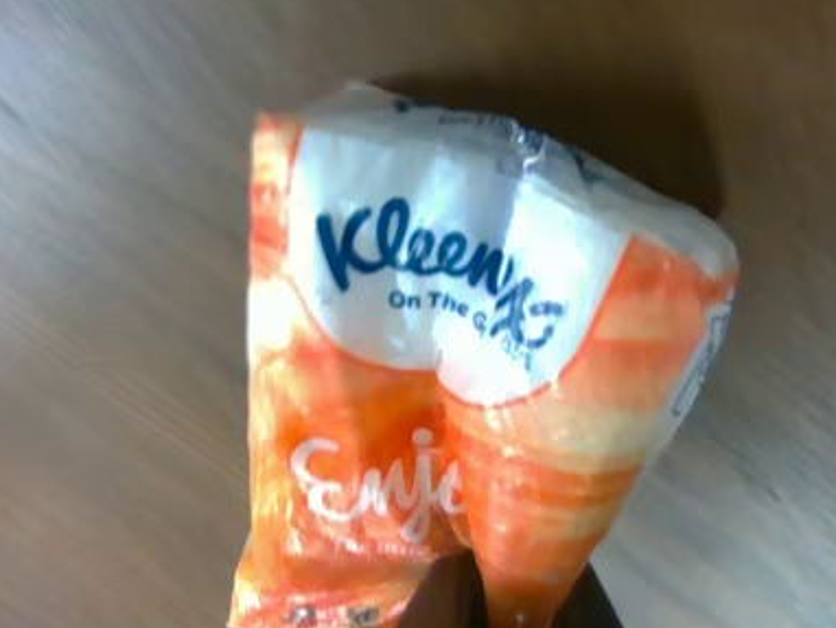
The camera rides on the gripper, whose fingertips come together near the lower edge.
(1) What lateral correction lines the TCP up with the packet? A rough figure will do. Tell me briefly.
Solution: Probably 7 mm to the left.
